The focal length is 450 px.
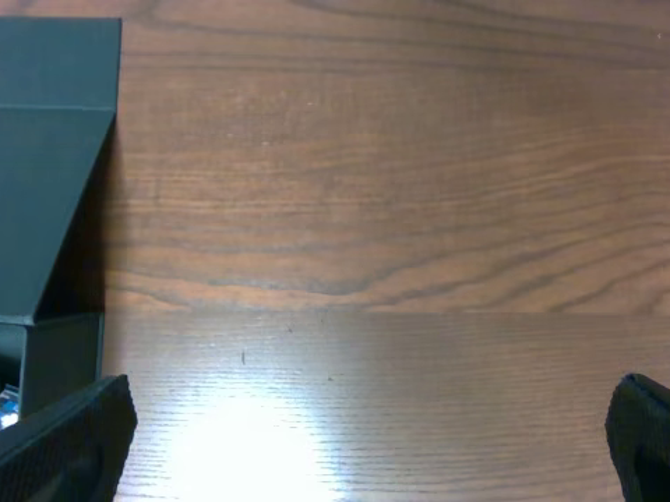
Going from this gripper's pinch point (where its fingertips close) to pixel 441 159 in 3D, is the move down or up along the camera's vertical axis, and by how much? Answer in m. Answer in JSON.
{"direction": "up", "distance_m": 0.107}

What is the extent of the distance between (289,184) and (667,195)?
11.72 inches

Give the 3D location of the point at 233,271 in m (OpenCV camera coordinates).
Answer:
(-0.081, 0.016, 0.368)

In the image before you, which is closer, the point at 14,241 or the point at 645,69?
the point at 14,241

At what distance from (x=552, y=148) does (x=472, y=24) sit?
119 millimetres

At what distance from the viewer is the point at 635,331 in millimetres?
343

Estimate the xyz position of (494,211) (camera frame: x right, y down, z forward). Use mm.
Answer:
(126, -31, 354)

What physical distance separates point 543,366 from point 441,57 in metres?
0.257

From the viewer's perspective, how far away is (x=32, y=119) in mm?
377

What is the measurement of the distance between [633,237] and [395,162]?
0.194 metres

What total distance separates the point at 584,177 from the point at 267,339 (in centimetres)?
28.1

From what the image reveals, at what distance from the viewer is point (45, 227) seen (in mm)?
318

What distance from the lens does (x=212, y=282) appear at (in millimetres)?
369

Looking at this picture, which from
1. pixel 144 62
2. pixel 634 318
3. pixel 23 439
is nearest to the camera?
pixel 23 439

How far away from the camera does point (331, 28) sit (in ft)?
1.205

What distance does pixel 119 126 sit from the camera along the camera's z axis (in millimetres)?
379

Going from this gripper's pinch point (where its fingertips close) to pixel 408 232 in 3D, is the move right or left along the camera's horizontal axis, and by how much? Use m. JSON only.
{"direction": "right", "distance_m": 0.056}

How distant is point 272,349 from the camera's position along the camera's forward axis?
1.194 feet

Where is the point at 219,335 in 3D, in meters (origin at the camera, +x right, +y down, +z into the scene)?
(-0.092, 0.068, 0.367)

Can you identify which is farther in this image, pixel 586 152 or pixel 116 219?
pixel 116 219

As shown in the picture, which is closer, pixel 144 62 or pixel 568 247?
pixel 568 247

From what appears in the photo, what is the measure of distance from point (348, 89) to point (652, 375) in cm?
32.7

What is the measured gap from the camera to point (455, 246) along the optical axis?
0.355 m

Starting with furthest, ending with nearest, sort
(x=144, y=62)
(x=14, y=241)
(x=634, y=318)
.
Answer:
(x=144, y=62)
(x=634, y=318)
(x=14, y=241)

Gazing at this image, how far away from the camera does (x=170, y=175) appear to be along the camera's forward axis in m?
0.374

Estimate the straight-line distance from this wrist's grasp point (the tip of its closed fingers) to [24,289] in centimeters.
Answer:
27.7

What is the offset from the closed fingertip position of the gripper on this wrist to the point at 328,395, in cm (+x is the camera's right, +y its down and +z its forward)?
(-0.7, 8.0, 26.5)
